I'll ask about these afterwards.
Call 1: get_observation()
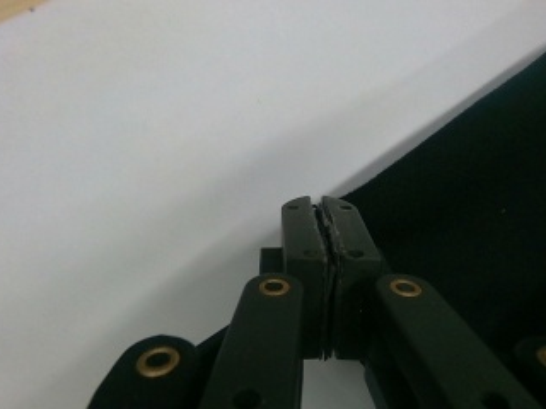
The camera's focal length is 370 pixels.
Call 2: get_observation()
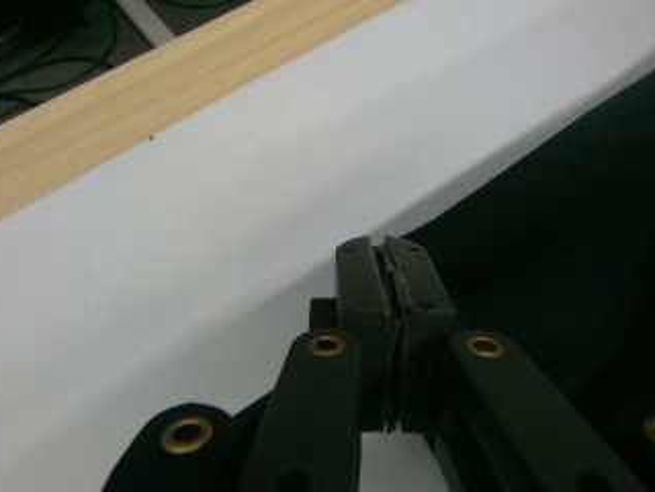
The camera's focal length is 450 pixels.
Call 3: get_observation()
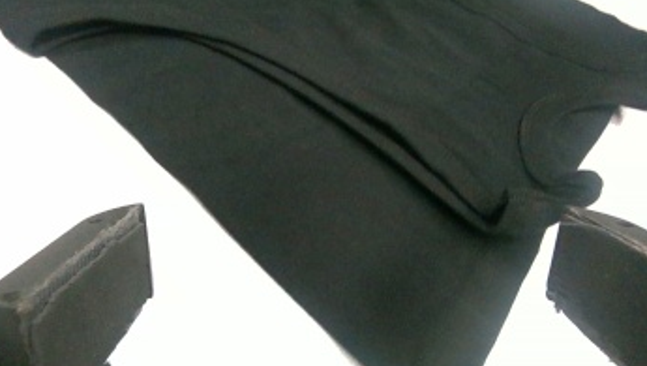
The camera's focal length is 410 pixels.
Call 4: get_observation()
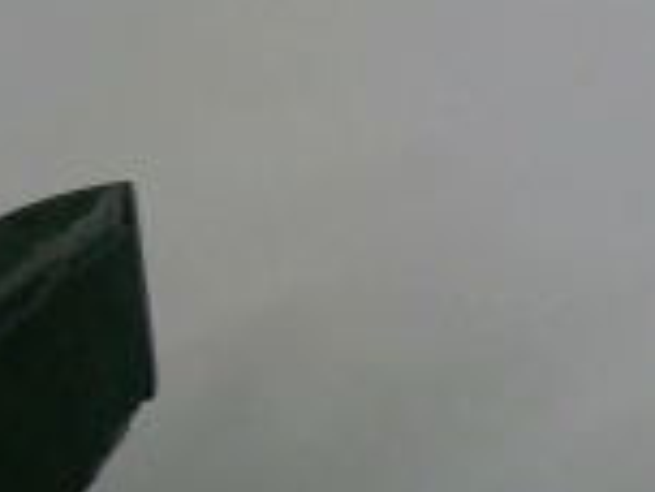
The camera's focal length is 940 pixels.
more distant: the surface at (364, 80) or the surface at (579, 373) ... The surface at (364, 80)
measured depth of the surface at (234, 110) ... 8.7 inches
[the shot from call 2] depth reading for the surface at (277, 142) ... 10.0 inches
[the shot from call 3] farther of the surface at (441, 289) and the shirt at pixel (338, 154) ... The shirt at pixel (338, 154)
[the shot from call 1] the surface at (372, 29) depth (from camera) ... 8.7 inches
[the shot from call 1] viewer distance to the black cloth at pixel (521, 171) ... 6.8 inches
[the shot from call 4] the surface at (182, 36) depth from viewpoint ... 9.3 inches
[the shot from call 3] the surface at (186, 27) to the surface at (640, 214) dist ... 10.3 inches
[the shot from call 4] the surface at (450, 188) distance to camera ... 8.1 inches
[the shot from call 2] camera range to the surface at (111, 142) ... 11.5 inches
